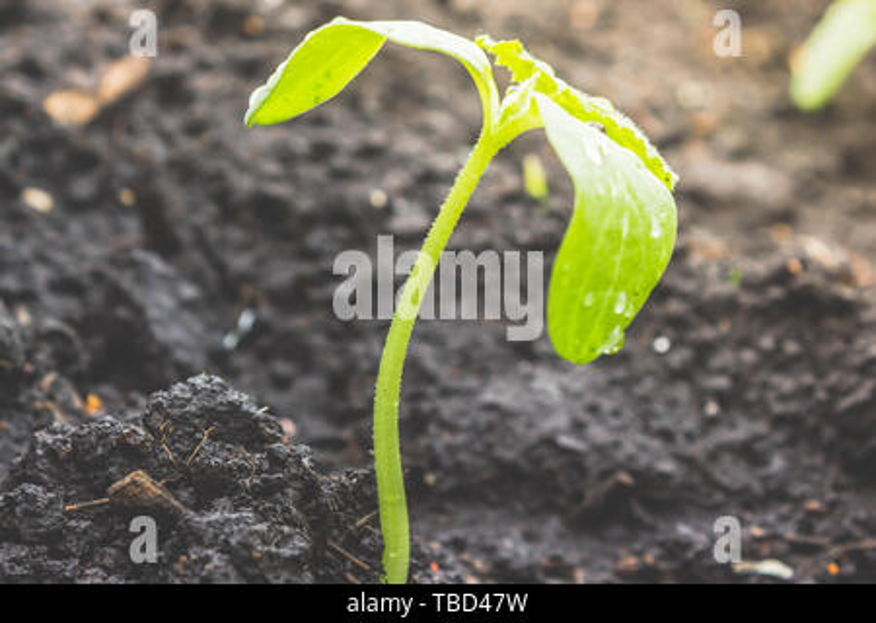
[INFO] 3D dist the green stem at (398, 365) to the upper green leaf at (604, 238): 39 millimetres.
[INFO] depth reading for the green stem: 169 millimetres.
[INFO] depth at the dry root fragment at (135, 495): 169 millimetres.
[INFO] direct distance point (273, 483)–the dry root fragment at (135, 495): 19 millimetres.
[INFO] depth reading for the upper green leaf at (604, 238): 142 millimetres.
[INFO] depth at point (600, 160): 145 millimetres.
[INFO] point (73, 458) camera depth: 175 millimetres.
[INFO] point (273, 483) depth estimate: 174 millimetres.
